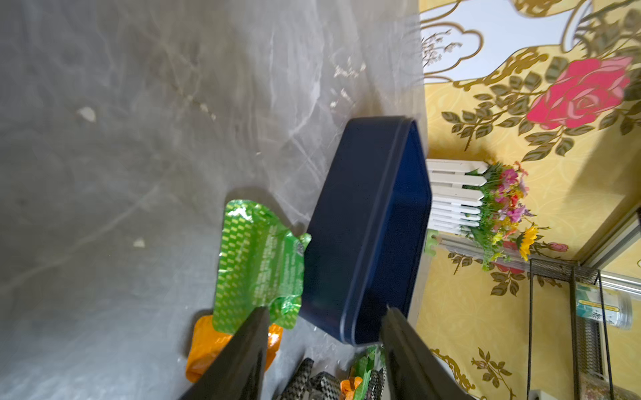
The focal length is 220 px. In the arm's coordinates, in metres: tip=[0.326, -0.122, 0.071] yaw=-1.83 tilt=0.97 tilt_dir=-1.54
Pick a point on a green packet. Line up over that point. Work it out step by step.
Green packet: at (259, 266)
Where the gripper would land: (253, 282)
Error right in the picture ≈ 0.005 m
Error up in the picture ≈ 0.006 m
Picture right, in the arm's axes = (cos(yaw), sin(yaw)) = (cos(-1.83), sin(-1.83)) = (-0.256, -0.967)
Picture up, in the arm's axes = (-sin(yaw), cos(yaw)) = (0.967, -0.256)
Move = error right × picture right + error up × picture up = 0.005 × (-0.256, -0.967) + 0.006 × (0.967, -0.256) = (0.005, -0.006) m
Goal = tip + move = (0.326, -0.122) + (0.005, -0.006) = (0.331, -0.128) m
Distance to move = √(0.005² + (-0.006)²) = 0.008 m
Lined up to begin with (within 0.02 m)? 0.008 < 0.02, so yes
